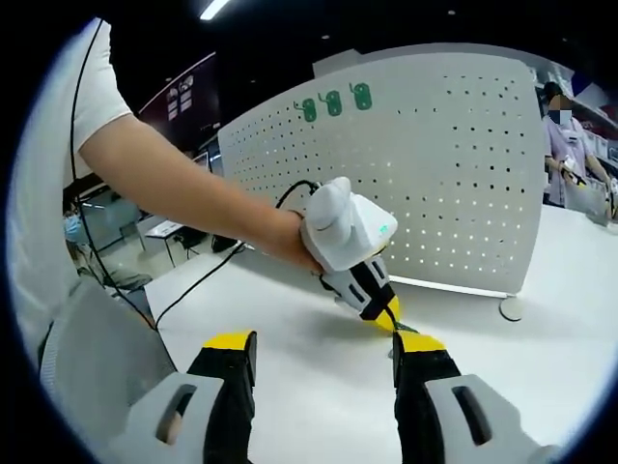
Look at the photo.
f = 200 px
Please tell me whether the surface at (223,217) or the surface at (343,317) is farther from the camera.
Answer: surface at (343,317)
How far away does the surface at (366,335) sit from the point where this was shot in millimetres? No need to be exact. Digits only.
Answer: 250
quick q: the surface at (423,229) under 140 mm from the cam?
Answer: no
How far is the surface at (423,229) from the surface at (343,317) in millimetres? No need to be exact. Digits only.
Answer: 182
How far away from the viewer does the surface at (489,238) sit in millimetres? No need to be exact. Digits only.
Answer: 224
camera to the surface at (299,380) distance pls
Report lengths in millimetres. No need to be exact. Digits only.
Answer: 198
What distance separates the surface at (493,284) from the camera in millimetres? No need to be exact. Digits only.
Answer: 237
Taking depth into account, what's the distance between the surface at (493,284) and the surface at (489,238) in millimetres? No need to be exact. Digits only.
Answer: 85
